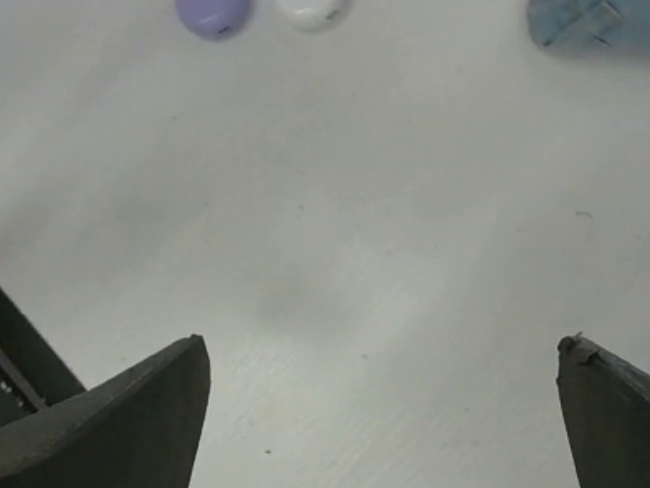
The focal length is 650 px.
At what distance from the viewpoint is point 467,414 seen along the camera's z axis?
0.376 m

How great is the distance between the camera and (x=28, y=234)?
0.485 m

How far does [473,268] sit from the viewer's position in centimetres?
39.0

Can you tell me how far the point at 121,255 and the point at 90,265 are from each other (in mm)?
25

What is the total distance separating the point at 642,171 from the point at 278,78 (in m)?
0.243

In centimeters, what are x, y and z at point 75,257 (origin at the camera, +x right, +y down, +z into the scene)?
(-17.3, 1.0, 47.1)

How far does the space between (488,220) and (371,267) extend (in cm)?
7.9

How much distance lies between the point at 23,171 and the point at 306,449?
0.290 metres

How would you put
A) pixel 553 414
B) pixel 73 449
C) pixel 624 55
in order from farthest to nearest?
pixel 624 55 → pixel 553 414 → pixel 73 449

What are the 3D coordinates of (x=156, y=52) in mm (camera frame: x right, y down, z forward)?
(-118, -136, 479)

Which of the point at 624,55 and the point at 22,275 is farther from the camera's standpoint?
the point at 22,275

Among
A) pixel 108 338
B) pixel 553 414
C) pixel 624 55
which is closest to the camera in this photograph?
pixel 553 414

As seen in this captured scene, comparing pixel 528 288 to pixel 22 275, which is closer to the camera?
pixel 528 288

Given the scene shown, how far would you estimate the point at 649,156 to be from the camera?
14.61 inches

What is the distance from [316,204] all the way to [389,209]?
0.048 m

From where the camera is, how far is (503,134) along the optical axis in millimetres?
398

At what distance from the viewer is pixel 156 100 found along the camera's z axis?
1.551 feet

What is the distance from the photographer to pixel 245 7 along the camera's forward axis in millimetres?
456

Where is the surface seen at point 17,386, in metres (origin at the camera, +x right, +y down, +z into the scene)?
(-0.213, 0.100, 0.467)

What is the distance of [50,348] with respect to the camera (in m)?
0.467

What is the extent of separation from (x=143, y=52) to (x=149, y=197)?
0.353ft

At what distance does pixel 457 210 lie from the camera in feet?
1.307

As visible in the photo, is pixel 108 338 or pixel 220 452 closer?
pixel 220 452
